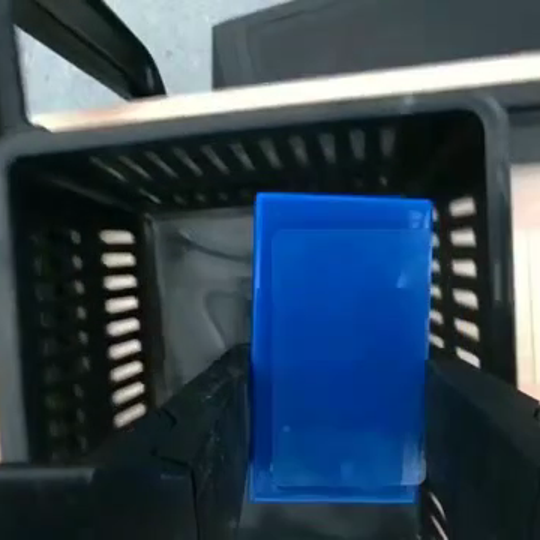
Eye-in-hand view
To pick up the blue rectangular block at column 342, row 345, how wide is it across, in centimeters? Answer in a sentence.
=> A gripper closing on the blue rectangular block at column 342, row 345 needs an opening of about 3.3cm.
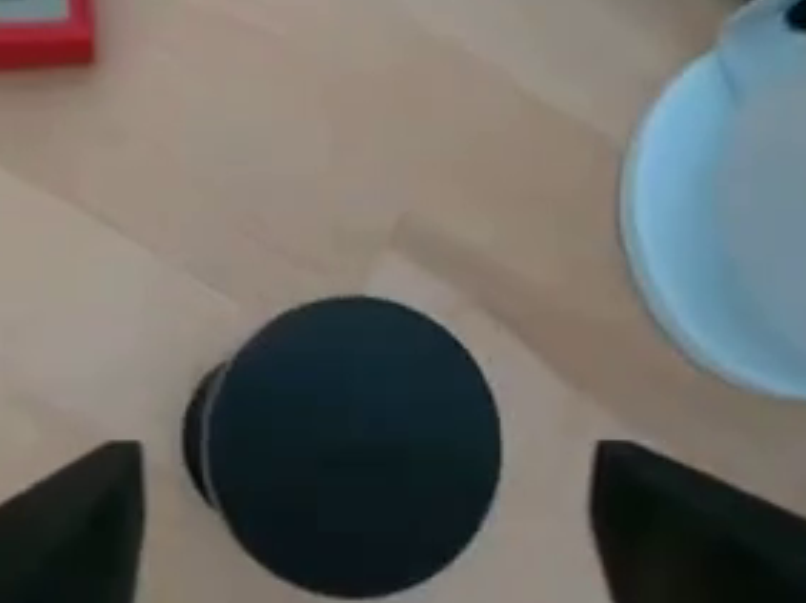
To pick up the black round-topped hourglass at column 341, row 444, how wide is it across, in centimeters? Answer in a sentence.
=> A gripper closing on the black round-topped hourglass at column 341, row 444 needs an opening of about 4.3cm.
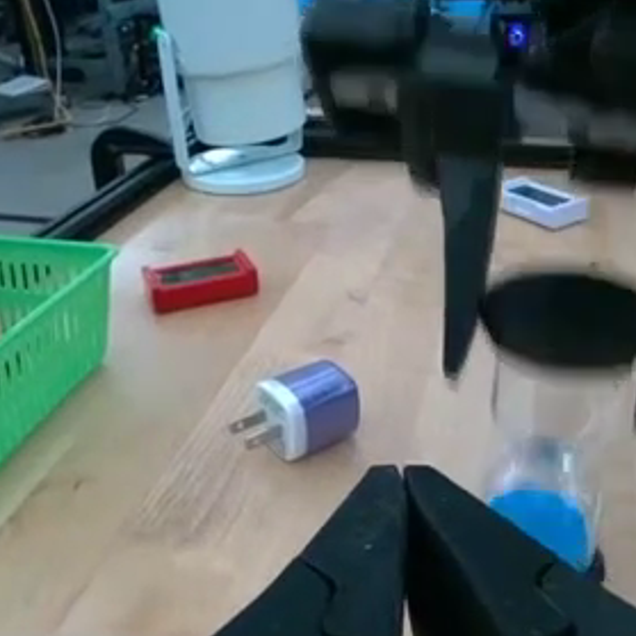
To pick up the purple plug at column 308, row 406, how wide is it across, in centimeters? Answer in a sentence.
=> A gripper closing on the purple plug at column 308, row 406 needs an opening of about 3.5cm.
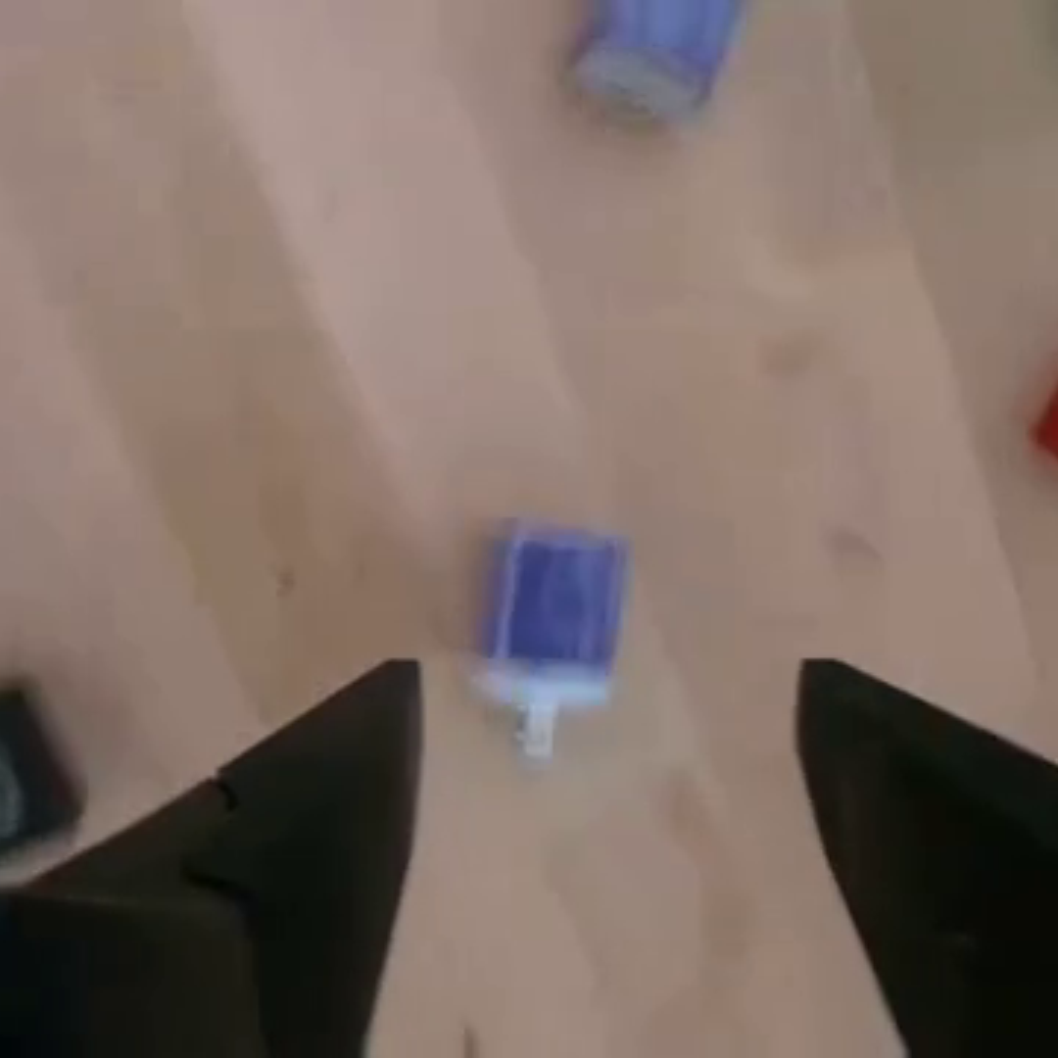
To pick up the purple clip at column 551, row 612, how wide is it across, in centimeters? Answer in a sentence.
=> A gripper closing on the purple clip at column 551, row 612 needs an opening of about 3.3cm.
